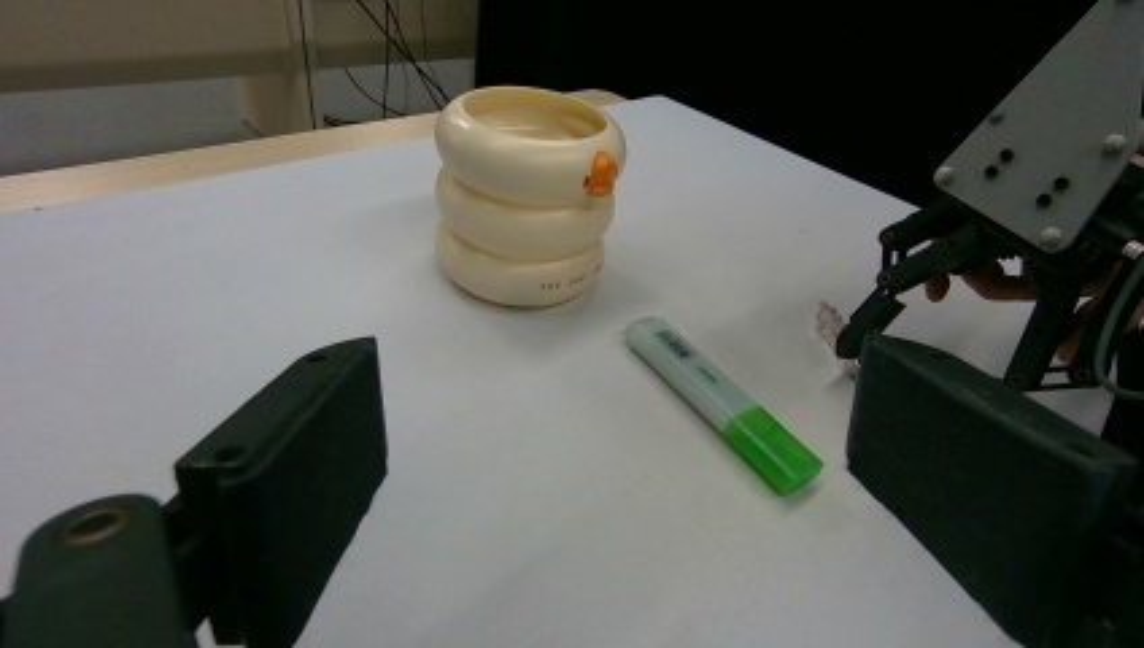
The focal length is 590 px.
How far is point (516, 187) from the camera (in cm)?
28.6
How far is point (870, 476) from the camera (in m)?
0.10
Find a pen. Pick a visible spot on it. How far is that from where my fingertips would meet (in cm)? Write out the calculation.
Where the fingertips would meet: pixel (621, 362), depth ~ 11.4 cm
Pen: pixel (751, 430), depth ~ 26.8 cm
Forward = object depth - fingertip depth = 26.8 - 11.4 = 15.4 cm
Right of the fingertips ~ 7.3 cm
Down from the fingertips ~ 4.1 cm
Straight-line distance = sqrt(forward**2 + right**2 + down**2) = sqrt(15.4**2 + 7.3**2 + 4.1**2) = 17.5 cm
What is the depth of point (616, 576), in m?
0.22
